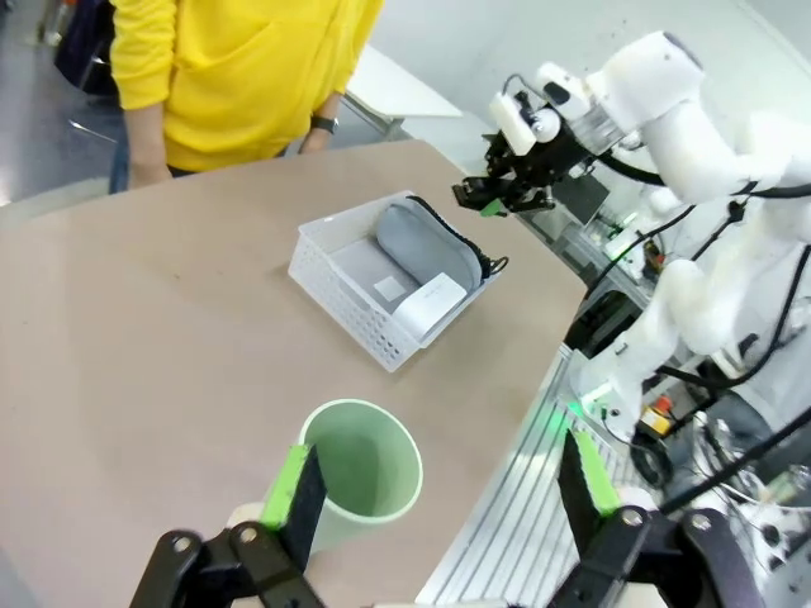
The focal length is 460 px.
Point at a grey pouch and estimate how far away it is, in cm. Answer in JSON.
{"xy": [412, 233], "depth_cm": 70.4}
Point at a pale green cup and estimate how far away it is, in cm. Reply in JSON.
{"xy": [370, 461], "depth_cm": 34.4}
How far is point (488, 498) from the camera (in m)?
0.70
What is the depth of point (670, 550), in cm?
8.2
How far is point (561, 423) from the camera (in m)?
0.92
